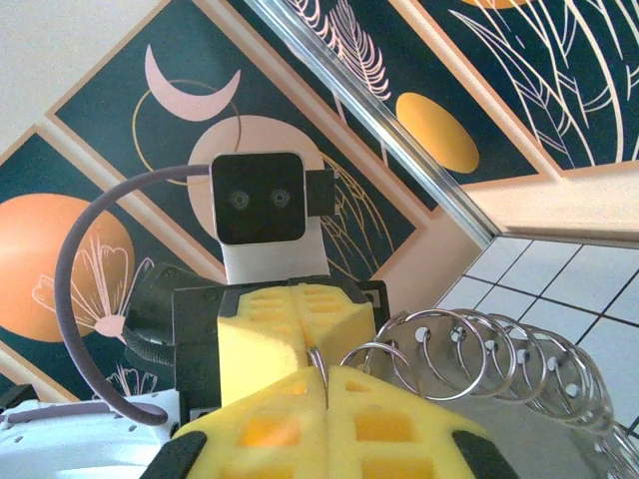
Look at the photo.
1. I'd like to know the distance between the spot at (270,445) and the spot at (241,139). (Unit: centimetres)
About 70.7 centimeters.
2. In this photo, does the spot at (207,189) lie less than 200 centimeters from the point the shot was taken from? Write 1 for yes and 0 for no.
1
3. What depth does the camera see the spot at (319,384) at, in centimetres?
About 8.0 centimeters.
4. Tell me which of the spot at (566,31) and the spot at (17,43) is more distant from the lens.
The spot at (17,43).
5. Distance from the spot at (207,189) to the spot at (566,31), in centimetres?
About 56.8 centimeters.
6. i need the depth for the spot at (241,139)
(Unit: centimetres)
About 72.0 centimeters.
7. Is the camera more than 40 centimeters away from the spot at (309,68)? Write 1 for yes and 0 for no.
1
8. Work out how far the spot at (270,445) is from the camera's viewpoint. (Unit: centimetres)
About 6.3 centimeters.
